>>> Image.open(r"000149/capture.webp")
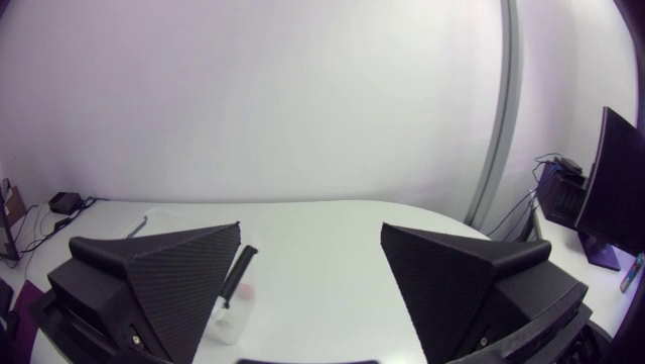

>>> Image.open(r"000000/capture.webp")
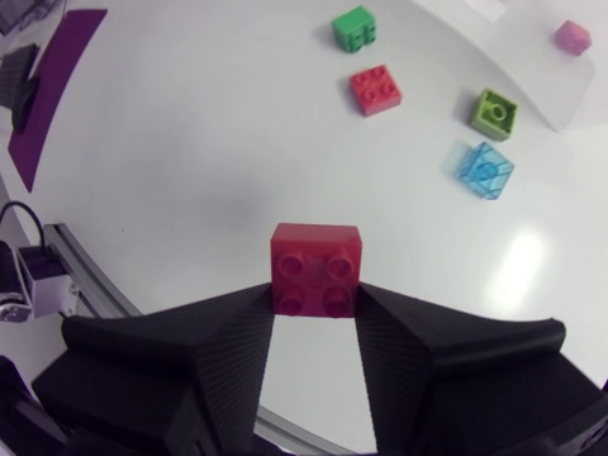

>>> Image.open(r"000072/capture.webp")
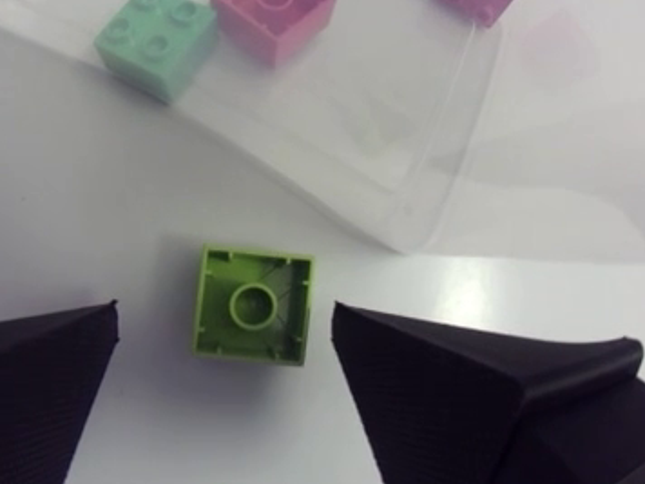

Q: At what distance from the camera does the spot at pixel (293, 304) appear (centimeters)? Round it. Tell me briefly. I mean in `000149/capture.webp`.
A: Maybe 42 cm.
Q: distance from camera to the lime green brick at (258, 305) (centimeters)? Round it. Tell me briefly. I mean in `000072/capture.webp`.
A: Roughly 12 cm from the viewpoint.
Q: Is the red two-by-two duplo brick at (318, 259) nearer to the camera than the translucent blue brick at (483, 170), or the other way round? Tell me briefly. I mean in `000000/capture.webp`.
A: Closer: the red two-by-two duplo brick
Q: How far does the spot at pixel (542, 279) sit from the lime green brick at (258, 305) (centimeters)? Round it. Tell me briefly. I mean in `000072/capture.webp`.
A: Roughly 12 cm.
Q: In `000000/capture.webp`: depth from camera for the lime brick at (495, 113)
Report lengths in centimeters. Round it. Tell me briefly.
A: That's 18 cm.
